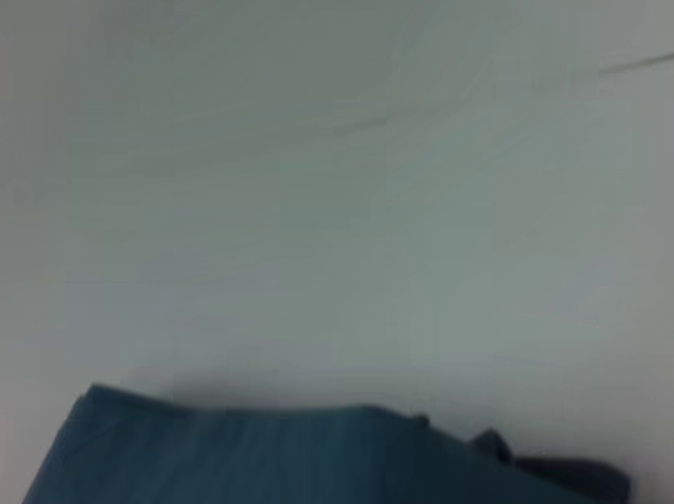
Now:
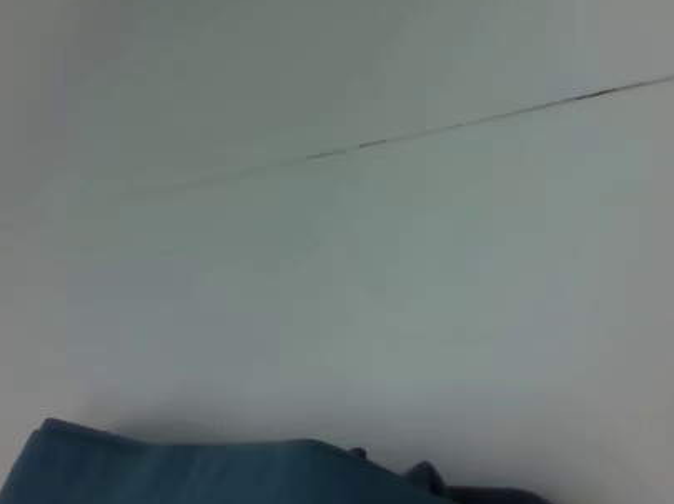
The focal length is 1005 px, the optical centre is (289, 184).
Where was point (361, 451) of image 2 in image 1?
[425, 418]
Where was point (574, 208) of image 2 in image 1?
[645, 172]
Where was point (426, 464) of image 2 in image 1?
[493, 432]
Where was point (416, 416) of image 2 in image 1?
[478, 385]
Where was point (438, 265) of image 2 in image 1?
[498, 231]
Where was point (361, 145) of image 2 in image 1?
[414, 111]
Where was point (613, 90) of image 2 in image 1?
out of view
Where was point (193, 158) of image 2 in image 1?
[238, 127]
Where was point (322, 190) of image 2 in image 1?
[373, 157]
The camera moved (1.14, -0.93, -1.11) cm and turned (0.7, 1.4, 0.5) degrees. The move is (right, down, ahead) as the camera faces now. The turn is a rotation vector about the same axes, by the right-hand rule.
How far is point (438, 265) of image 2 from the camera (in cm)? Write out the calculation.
Match in image 1: (498, 231)
Lens distortion: small
With the camera's turn undone = (498, 231) rotated by (-0.7, -1.4, -0.5) degrees = (473, 241)
Shift in x = 473 − 438 = 35 px
Pixels from centre = 473 − 289 = 184 px
Depth = (focal length × move right − pixels from centre × move ahead) ÷ shift = (1005 × 1.14 − 184 × (-1.11)) ÷ 35 = (1145.7 − (-204.24)) ÷ 35 = 1349.94 ÷ 35 = 38.6 cm
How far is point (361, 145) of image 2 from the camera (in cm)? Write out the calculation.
Match in image 1: (414, 111)
Lens distortion: small
With the camera's turn undone = (414, 111) rotated by (-0.7, -1.4, -0.5) degrees = (388, 123)
Shift in x = 388 − 361 = 27 px
Pixels from centre = 388 − 289 = 99 px
Depth = (focal length × move right − pixels from centre × move ahead) ÷ shift = (1005 × 1.14 − 99 × (-1.11)) ÷ 27 = (1145.7 − (-109.89)) ÷ 27 = 1255.59 ÷ 27 = 46.5 cm
